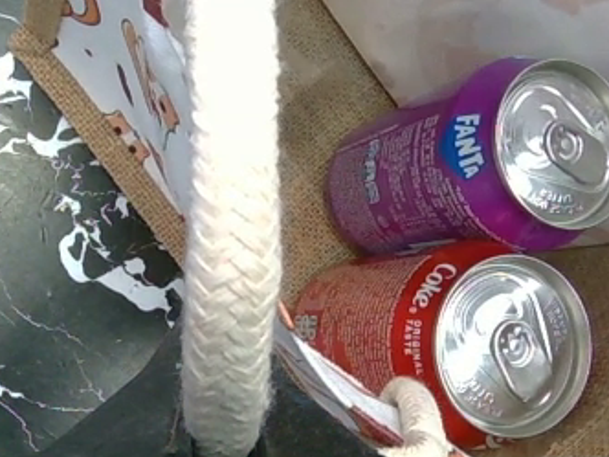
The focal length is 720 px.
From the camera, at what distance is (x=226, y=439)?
84 mm

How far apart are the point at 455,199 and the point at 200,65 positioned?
17.6 cm

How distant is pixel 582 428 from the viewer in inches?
8.37

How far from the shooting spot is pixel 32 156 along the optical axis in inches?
10.86

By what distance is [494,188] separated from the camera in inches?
8.89

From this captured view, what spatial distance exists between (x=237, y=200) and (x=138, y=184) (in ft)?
0.708

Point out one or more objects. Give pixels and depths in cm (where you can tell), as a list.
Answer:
- red Coke can (465, 344): 21.4 cm
- white rope handle (228, 167)
- purple Fanta can (481, 162): 22.6 cm

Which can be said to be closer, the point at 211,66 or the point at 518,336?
the point at 211,66

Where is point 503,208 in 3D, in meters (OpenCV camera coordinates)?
(0.060, -0.006, 0.228)

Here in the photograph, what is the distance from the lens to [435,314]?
21.3cm

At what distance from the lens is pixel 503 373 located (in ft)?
0.707

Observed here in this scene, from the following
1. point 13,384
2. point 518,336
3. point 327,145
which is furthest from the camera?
point 327,145

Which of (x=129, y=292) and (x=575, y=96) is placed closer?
(x=575, y=96)

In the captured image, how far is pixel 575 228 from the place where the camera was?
0.228 meters

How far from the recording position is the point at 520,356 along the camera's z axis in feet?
0.715

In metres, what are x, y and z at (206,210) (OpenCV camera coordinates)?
(-0.010, -0.002, 0.071)

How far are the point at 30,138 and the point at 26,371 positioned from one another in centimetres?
9.1

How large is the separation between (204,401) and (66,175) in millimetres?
220
